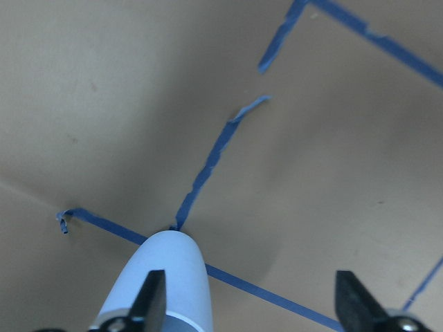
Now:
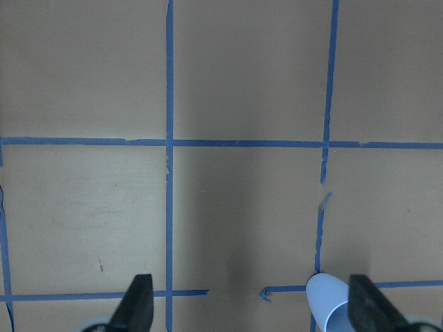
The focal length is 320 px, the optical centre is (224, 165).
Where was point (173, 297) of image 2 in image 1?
out of view
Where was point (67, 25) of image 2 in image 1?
out of view
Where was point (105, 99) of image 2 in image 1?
out of view
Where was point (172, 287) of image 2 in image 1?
out of view
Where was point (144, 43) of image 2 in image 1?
out of view
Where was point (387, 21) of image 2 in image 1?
out of view
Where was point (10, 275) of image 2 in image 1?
out of view
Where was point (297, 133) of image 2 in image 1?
out of view
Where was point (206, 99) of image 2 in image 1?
out of view
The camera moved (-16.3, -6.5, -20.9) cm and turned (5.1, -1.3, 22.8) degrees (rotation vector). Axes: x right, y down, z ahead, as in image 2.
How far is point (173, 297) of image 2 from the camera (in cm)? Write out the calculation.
In image 1: out of view, so can't triangulate
Depth by eye: about 51.2 cm
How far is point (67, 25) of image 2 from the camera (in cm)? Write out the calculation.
In image 1: out of view, so can't triangulate
Depth by eye: about 44.1 cm
